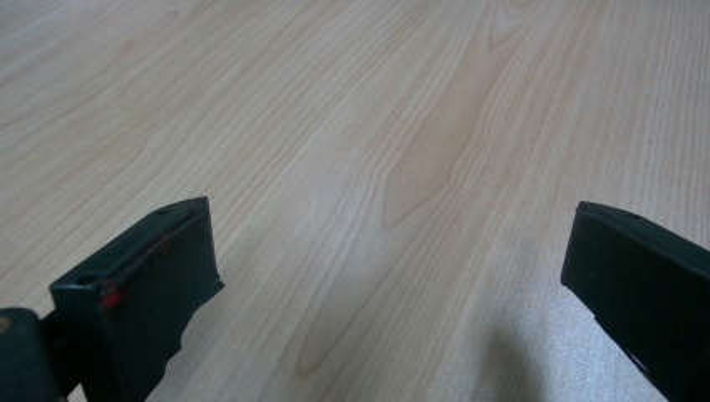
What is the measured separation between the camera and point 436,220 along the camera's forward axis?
138 mm

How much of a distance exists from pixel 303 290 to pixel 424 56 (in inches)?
5.74

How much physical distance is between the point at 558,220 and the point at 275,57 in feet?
0.571

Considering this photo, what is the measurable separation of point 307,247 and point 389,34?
0.485ft

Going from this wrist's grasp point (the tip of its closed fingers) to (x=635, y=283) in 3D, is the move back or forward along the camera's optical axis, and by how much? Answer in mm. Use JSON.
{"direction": "back", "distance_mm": 43}

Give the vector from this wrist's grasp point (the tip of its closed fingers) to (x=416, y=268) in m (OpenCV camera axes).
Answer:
(0.012, 0.016, 0.014)

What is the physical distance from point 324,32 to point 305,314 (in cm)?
17.7

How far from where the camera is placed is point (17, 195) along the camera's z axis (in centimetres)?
17.0

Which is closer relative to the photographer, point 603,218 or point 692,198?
point 603,218

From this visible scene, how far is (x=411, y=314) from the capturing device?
118 mm

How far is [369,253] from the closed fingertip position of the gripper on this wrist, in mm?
23

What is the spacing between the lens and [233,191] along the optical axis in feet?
0.515

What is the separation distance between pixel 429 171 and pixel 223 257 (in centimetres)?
8.9

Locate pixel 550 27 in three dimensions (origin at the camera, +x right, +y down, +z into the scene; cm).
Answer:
(11.1, -9.9, 20.6)

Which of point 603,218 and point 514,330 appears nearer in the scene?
point 603,218

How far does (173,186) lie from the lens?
0.163 meters

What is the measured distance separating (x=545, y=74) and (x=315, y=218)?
0.137 metres

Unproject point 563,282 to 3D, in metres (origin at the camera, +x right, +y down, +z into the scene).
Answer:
(0.053, 0.021, 0.092)

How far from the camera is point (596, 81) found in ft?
0.576

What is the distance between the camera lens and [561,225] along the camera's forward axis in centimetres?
13.2

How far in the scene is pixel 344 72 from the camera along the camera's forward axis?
0.200 metres

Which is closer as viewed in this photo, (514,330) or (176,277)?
(176,277)

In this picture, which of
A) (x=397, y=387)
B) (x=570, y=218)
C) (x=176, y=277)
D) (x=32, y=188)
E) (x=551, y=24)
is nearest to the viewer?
(x=176, y=277)

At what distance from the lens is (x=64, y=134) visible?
194 millimetres

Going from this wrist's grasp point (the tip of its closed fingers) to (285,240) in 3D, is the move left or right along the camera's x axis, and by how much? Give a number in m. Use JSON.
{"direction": "left", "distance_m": 0.036}

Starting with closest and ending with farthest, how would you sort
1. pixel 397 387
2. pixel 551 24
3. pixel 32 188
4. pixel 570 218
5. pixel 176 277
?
pixel 176 277 < pixel 397 387 < pixel 570 218 < pixel 32 188 < pixel 551 24

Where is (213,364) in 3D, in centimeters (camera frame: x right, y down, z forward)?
(-4.5, 5.2, 11.5)
